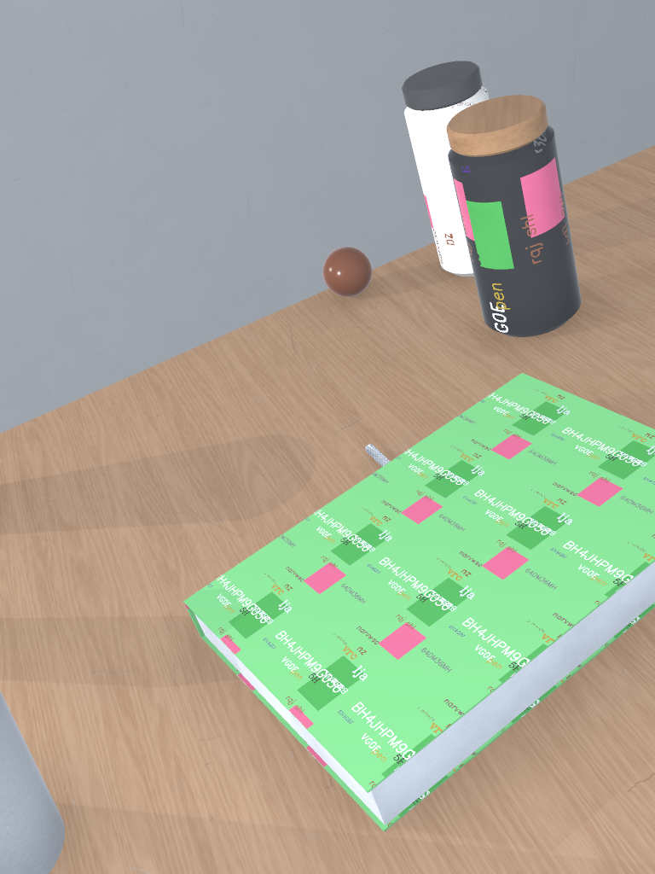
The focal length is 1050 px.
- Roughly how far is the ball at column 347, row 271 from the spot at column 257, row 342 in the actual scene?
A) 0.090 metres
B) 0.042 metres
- A
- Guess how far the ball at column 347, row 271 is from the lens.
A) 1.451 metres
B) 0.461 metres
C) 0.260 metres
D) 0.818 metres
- D
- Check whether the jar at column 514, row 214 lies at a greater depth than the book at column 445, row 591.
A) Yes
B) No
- A
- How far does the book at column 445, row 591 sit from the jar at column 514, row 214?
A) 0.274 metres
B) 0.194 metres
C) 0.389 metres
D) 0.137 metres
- A
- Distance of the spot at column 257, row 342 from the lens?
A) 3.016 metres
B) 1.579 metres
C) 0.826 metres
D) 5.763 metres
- C
